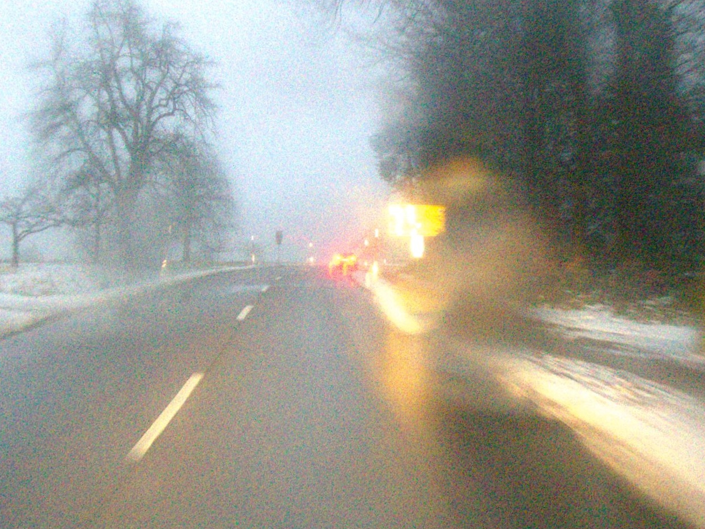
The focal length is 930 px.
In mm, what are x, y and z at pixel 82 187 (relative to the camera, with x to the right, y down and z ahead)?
(-13294, -3607, 45514)

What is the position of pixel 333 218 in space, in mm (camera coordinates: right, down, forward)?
(-1127, -2599, 54906)

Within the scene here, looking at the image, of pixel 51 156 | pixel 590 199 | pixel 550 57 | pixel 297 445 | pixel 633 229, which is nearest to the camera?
pixel 297 445

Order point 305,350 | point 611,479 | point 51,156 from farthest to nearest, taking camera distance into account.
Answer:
point 51,156
point 305,350
point 611,479

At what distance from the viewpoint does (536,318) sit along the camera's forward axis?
2224cm

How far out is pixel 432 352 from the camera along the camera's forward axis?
5472cm

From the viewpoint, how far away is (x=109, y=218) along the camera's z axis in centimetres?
4669

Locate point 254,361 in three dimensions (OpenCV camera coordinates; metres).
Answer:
(-1.28, 1.21, 12.11)

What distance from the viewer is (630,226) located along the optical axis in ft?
102

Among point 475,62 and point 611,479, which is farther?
point 475,62

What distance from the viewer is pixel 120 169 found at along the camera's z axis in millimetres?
46628

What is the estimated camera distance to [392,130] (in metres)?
54.3

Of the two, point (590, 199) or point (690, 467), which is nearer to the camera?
point (690, 467)

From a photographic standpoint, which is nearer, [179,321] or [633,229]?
[179,321]

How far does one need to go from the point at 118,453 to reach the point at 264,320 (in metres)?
11.9

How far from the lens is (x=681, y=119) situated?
1325cm

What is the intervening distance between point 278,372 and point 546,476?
17.2 ft

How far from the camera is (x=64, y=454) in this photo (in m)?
6.80

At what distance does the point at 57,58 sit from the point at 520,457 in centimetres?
5092

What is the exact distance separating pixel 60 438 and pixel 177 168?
4590 centimetres

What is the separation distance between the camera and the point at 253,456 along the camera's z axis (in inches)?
266

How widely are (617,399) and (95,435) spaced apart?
189 inches

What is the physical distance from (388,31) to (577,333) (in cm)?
712
